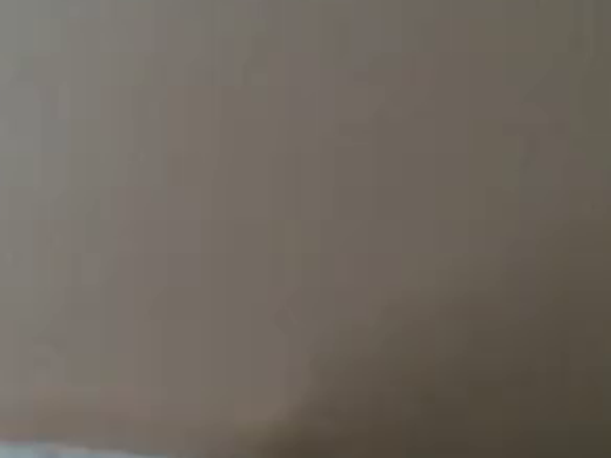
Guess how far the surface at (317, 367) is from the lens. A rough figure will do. approximately 16cm
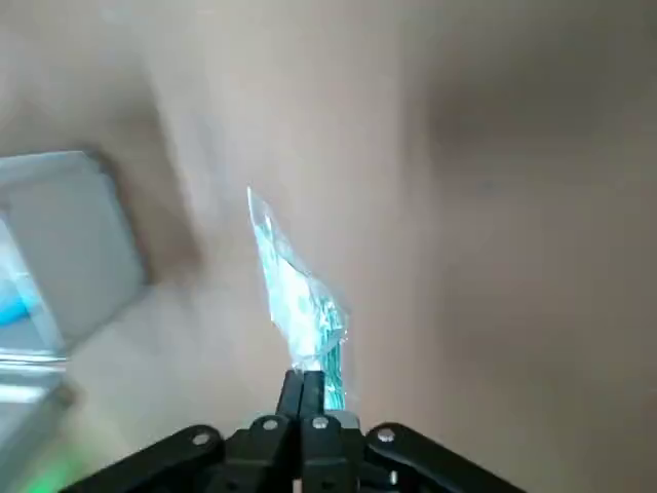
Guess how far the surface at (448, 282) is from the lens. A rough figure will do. approximately 36cm
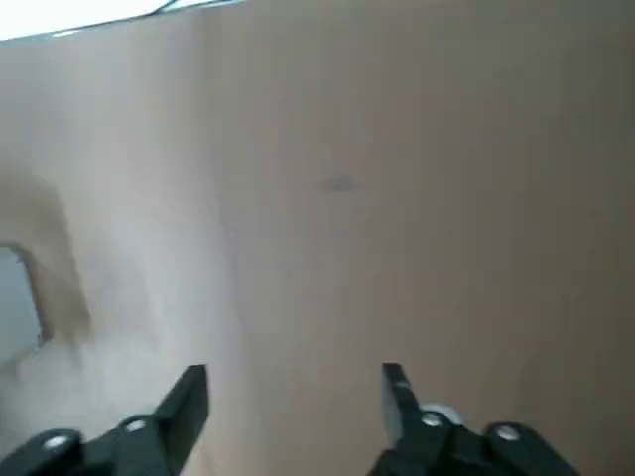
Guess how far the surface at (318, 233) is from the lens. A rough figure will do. approximately 55cm
